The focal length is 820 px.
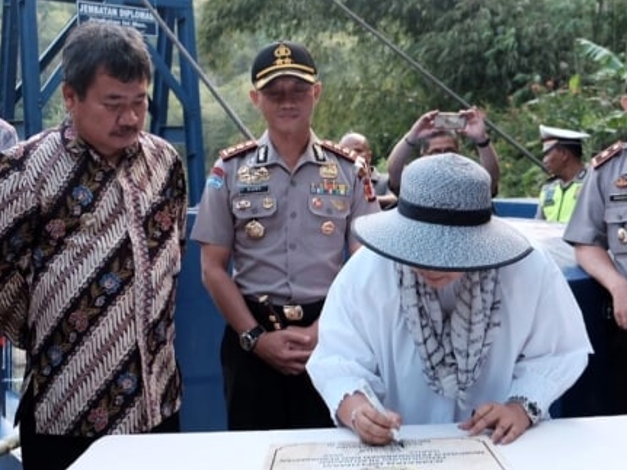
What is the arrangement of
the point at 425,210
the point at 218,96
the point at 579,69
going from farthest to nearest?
the point at 579,69
the point at 218,96
the point at 425,210

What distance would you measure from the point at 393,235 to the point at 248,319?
0.94 meters

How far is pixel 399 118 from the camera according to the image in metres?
12.9

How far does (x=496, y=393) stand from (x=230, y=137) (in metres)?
14.6

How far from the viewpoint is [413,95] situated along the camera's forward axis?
41.8 ft

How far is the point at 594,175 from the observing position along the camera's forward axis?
2729 mm

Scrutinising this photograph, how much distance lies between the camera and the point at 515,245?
1.64 meters

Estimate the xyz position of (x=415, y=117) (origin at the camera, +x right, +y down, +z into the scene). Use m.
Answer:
(1.58, -1.83, 12.62)

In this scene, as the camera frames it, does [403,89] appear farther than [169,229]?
Yes

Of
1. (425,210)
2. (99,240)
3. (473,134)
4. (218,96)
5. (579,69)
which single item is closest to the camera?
(425,210)

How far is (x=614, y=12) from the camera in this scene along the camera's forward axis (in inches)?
399

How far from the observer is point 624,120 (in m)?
7.78

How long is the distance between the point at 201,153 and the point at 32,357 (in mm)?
3133

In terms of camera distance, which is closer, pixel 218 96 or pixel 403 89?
pixel 218 96

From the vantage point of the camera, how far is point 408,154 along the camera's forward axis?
12.1ft

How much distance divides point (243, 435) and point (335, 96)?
1228cm

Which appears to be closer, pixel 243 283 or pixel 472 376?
pixel 472 376

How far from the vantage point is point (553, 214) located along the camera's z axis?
4538 millimetres

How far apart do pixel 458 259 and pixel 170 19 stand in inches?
151

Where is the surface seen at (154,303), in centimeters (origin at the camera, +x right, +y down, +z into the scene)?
(-38, 16, 196)

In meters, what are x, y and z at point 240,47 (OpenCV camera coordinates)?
(-1.33, -3.44, 15.06)

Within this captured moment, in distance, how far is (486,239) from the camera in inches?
63.2

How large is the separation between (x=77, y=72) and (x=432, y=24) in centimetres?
1088
